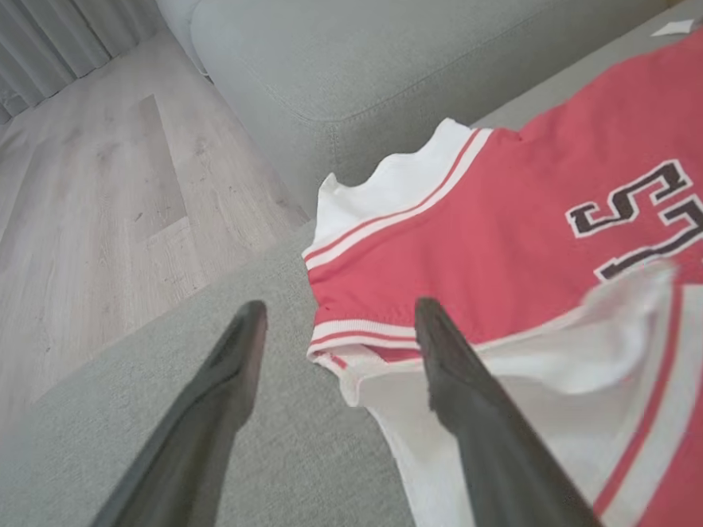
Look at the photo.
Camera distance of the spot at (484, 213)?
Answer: 22.6cm from the camera.
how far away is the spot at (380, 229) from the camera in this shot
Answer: It's about 24.3cm away.
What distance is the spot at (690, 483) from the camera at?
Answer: It's 11.8cm away.
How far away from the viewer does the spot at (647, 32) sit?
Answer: I'd say 33.5cm.
